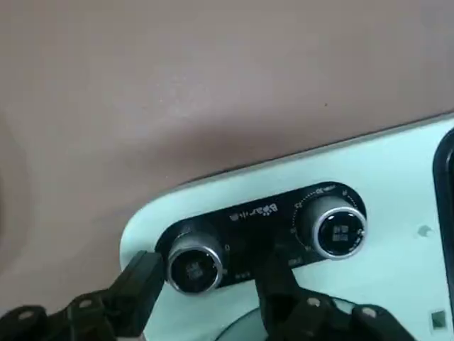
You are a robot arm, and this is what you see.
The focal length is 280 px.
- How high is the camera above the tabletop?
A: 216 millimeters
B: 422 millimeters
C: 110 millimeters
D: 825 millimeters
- A
